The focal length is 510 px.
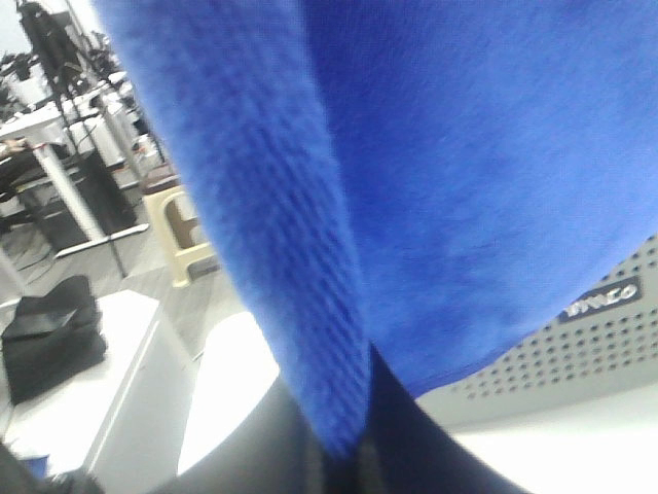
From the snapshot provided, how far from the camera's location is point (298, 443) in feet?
0.237

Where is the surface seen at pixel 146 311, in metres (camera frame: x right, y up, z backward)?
(-0.458, -0.205, -1.296)

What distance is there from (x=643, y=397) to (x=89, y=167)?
2.835 m

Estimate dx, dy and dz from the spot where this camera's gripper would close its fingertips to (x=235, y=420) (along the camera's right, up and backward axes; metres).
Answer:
(-0.088, -0.149, -0.367)

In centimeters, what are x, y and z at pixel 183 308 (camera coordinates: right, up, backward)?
(-60.6, -32.8, -214.6)

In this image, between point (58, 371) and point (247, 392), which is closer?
point (247, 392)

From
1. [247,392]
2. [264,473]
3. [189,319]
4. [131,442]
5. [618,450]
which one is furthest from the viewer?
[189,319]

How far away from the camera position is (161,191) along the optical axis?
209.9cm

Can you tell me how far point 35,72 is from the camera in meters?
2.627

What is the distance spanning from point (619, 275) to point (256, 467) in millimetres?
308

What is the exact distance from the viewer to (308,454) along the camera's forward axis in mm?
69

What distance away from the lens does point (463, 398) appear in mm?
369

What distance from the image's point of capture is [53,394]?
109.0cm

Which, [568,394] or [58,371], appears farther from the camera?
[58,371]

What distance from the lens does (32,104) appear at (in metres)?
2.681

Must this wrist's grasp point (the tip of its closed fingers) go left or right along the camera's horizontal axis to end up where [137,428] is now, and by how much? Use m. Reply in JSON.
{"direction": "left", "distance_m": 0.407}

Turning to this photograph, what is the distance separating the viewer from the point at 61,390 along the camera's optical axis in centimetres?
109.5

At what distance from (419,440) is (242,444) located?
25 mm

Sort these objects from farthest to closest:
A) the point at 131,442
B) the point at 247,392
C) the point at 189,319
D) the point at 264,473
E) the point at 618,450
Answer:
the point at 189,319 > the point at 131,442 > the point at 247,392 > the point at 618,450 > the point at 264,473

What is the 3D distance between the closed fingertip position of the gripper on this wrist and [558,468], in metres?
0.301

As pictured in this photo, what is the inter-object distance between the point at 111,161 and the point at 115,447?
2181mm

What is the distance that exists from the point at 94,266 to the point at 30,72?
1.030 metres

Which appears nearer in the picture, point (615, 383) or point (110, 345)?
point (615, 383)

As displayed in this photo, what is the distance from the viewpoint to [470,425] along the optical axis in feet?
1.286

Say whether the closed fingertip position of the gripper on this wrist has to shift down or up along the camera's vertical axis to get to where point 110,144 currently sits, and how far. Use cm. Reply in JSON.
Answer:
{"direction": "up", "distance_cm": 49.3}

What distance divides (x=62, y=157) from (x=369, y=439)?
2997 mm

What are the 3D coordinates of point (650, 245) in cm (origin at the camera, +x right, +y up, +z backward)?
(18.4, -0.9, -29.8)
